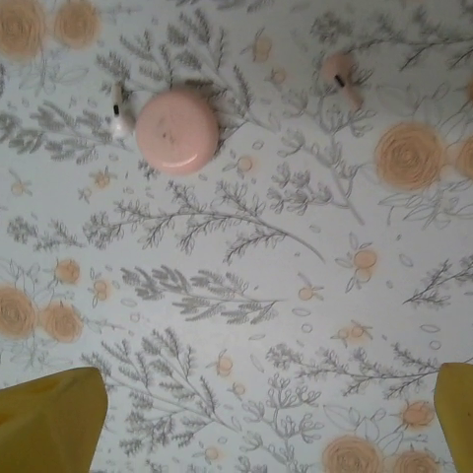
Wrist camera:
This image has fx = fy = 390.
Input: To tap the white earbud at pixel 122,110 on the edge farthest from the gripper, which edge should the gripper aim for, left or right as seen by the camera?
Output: left
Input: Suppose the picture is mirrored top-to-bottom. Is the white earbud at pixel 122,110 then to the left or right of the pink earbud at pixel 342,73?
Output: left
